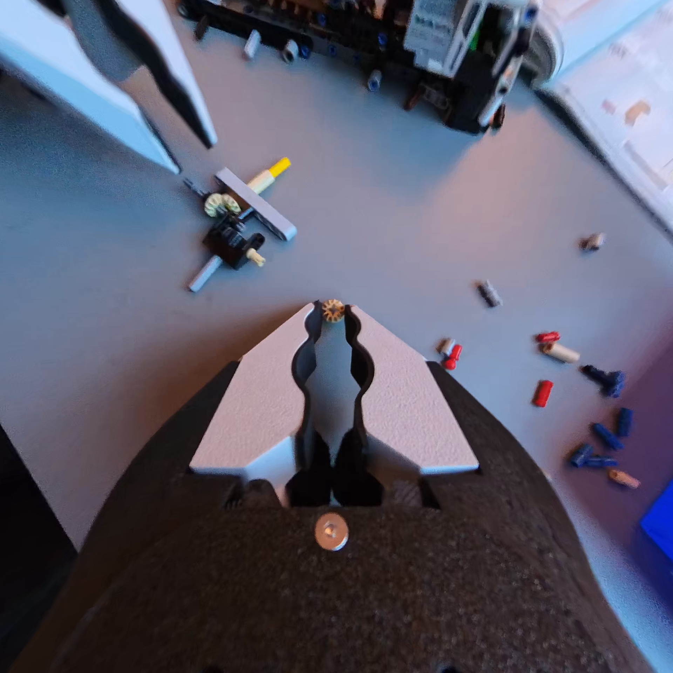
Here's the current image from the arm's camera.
What's the 3D distance the surface at (364, 497) to the surface at (479, 277)? Reply in plain English.
About 13.9 centimetres.
So how far away from us is the surface at (96, 244) in this picture? Reply in plain English.
Depth: 15.3 centimetres.
Is the surface at (101, 124) at less than 6 centimetres from the camera?
nope
what is the distance from camera to the surface at (69, 135) minus the distance to the surface at (10, 645)
Reply in plain English.
4.1 centimetres more distance.
Please report the distance between the lens and the surface at (479, 277). Reply in plain English.
Roughly 17.0 centimetres.
Is it more than 10 centimetres from the camera to the surface at (179, 147)?
yep
